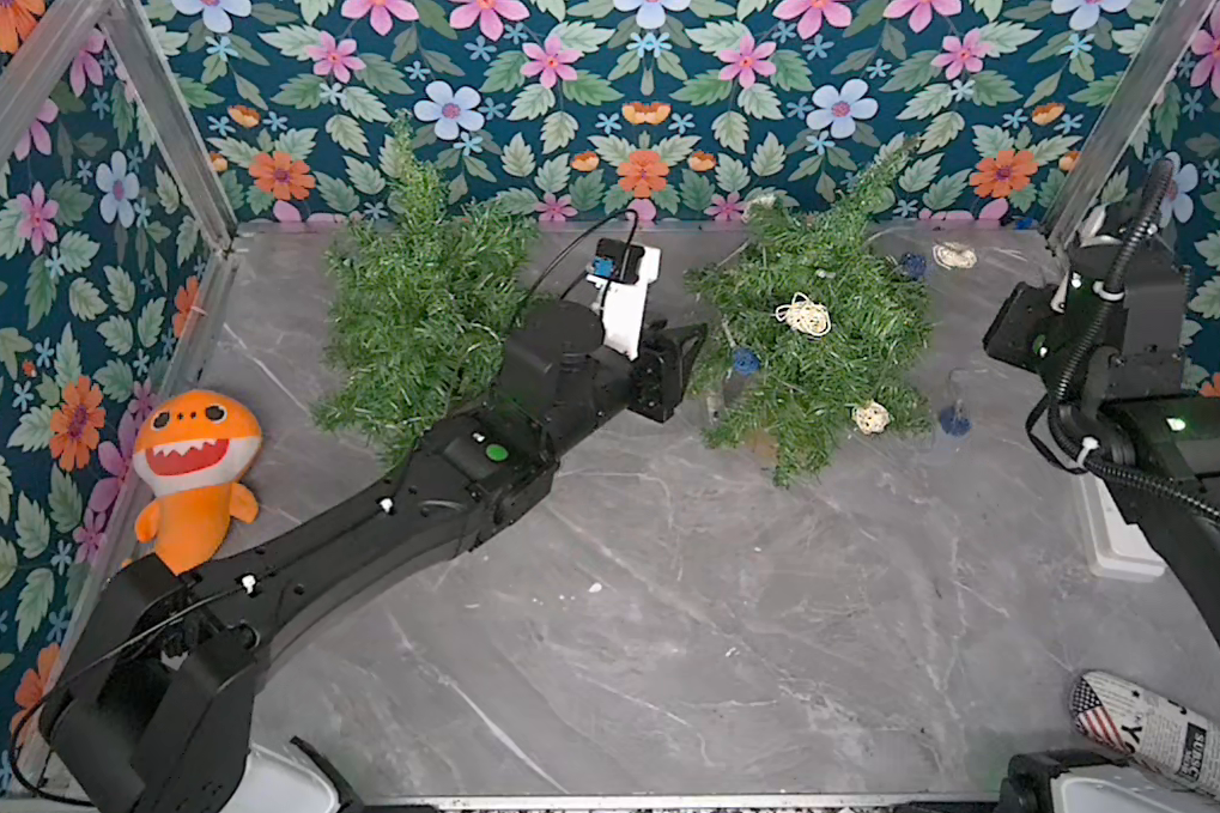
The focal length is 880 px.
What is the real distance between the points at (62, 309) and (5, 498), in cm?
20.0
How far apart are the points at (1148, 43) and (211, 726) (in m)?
1.151
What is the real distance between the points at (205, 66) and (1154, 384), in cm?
103.1
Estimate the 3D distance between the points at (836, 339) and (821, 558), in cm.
27.2
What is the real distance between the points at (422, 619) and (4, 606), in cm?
39.1
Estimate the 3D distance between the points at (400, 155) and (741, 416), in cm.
58.3
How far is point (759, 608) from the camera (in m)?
0.894
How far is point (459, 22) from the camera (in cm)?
102.5
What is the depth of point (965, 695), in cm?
84.5
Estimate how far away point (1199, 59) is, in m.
0.996
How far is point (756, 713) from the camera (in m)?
0.832
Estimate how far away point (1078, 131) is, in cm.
114.7
